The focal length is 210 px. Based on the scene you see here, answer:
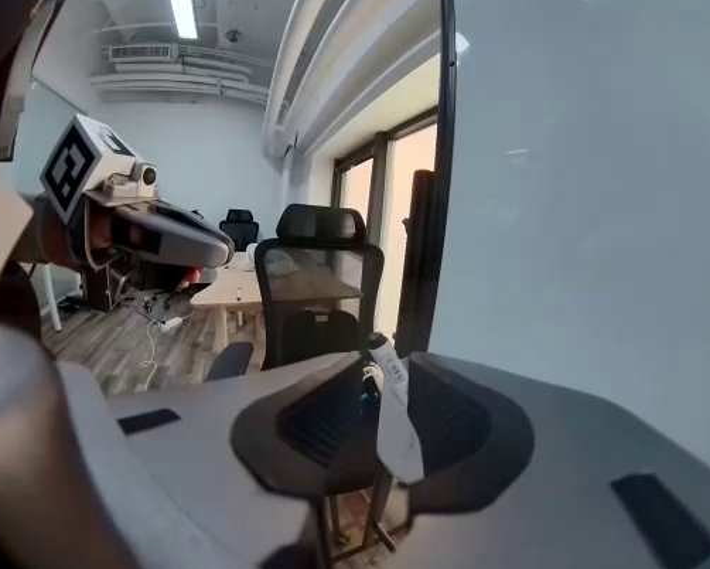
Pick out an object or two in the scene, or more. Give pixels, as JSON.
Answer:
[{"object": "marker", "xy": [395, 423]}]

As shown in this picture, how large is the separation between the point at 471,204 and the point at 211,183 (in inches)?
128.25

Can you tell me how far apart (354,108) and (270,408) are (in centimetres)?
162.5

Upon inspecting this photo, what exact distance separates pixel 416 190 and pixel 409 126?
1317mm

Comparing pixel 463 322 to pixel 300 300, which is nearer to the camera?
pixel 463 322

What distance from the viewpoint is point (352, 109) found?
116.7cm

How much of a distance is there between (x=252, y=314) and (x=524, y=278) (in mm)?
2663

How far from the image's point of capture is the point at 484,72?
4.06 inches

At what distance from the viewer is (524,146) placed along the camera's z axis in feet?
0.320

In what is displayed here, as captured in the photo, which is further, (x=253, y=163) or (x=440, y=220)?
(x=253, y=163)

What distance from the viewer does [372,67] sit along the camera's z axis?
2.798ft

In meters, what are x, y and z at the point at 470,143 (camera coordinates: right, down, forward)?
(0.094, -0.114, 0.135)

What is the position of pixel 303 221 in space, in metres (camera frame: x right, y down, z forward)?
(-0.211, -0.248, 0.827)

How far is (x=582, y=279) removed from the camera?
0.082m

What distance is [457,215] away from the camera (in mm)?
160

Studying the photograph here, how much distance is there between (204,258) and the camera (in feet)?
0.538

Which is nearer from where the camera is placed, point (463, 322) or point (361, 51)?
point (463, 322)

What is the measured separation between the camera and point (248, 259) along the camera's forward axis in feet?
4.447
